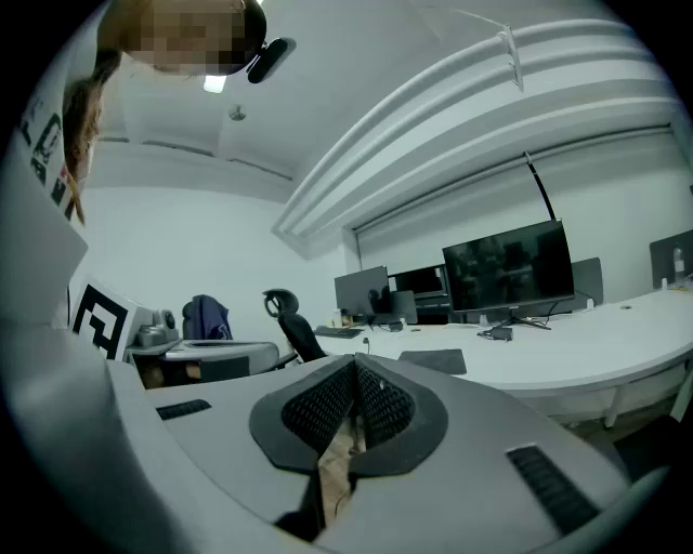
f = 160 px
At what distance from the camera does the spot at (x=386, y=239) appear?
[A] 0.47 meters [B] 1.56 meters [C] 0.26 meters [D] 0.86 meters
B
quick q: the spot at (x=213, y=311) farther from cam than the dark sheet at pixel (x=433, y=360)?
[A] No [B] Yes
B
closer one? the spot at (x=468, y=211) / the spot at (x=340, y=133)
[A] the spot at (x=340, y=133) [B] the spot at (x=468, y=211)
B
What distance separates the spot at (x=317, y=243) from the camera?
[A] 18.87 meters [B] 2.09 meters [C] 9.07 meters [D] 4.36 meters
B
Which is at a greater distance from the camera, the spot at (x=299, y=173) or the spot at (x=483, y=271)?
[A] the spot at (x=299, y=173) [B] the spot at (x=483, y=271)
A
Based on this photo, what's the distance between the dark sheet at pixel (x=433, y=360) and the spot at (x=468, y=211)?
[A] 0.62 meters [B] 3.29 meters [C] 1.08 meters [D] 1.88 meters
C
